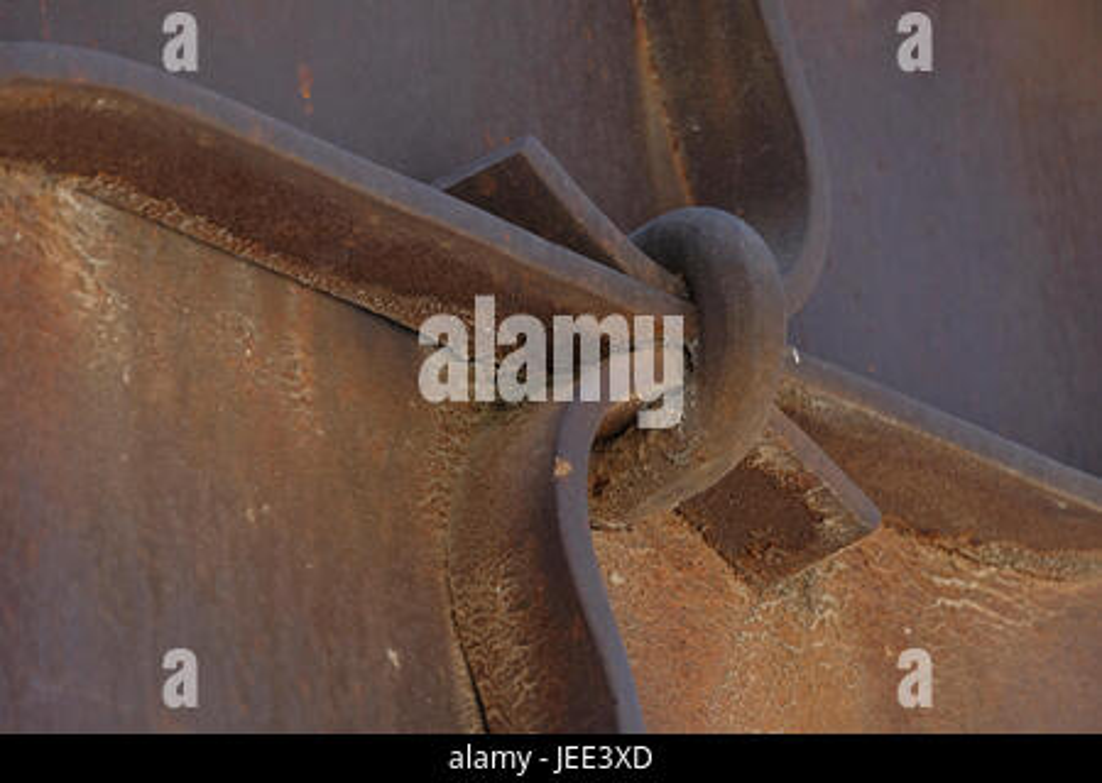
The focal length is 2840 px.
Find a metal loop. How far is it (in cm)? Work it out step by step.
Position in the image: (708, 365)
Edge pixels: (655, 512), (745, 223)
Size in the image = sqrt((745 - 655)**2 + (512 - 223)**2) = 303 px
Actual size ~ 11.0 cm
Distance from the camera = focal length * actual size / size in the image = 2840 * 11.0 / 303 = 103.1 cm
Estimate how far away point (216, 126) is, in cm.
92.1
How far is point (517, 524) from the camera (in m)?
0.991
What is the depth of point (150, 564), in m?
0.916
